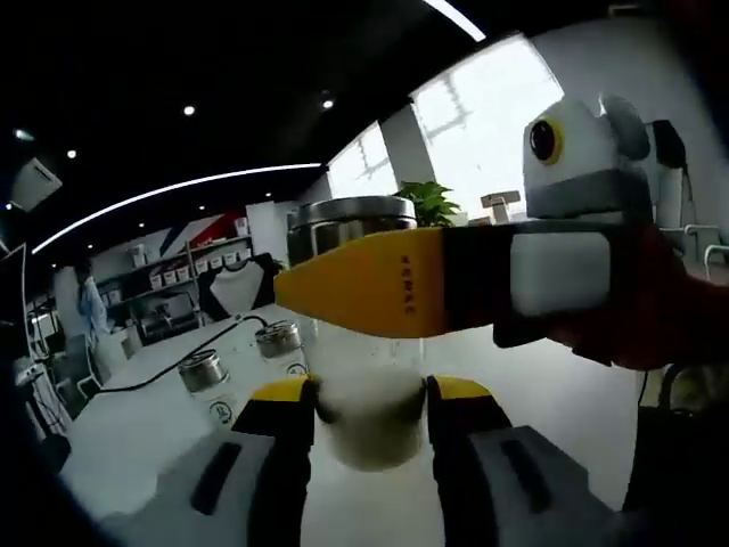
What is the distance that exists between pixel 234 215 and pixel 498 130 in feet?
16.37

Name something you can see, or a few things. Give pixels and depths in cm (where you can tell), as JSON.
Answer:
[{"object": "seasoning bottle", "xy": [370, 424], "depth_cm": 8.6}, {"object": "white table", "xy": [148, 422]}, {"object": "black cable", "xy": [171, 368]}]

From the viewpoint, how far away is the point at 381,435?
0.283 feet

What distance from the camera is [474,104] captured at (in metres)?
1.87

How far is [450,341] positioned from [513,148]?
2308 millimetres

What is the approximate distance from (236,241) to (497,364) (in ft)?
16.90

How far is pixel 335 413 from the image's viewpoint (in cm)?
8.9

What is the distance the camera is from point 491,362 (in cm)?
20.5

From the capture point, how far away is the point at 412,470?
11.0 cm

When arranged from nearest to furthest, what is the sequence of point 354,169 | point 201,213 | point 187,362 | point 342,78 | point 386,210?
1. point 386,210
2. point 187,362
3. point 342,78
4. point 354,169
5. point 201,213

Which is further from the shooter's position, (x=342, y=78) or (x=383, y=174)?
(x=383, y=174)

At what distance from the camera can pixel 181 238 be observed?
3.79m

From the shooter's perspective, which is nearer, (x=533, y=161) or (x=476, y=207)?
(x=533, y=161)

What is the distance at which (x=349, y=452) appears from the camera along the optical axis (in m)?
0.09

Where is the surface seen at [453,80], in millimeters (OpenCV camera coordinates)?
(900, -2145, 1910)

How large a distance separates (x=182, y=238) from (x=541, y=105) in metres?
6.08

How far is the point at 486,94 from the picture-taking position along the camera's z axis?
171.6cm

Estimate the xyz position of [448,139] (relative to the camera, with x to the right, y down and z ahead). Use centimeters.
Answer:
(83.4, -148.2, 227.2)
